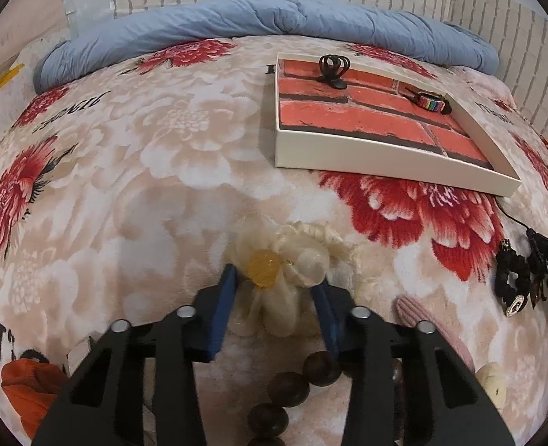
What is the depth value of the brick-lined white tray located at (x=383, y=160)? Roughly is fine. 6 inches
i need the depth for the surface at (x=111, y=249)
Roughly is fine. 5 inches
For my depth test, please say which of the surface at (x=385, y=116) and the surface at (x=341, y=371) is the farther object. The surface at (x=385, y=116)
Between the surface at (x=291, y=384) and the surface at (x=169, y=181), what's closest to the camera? The surface at (x=291, y=384)
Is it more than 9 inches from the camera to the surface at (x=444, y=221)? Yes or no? No
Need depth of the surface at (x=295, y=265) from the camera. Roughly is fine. 4 inches
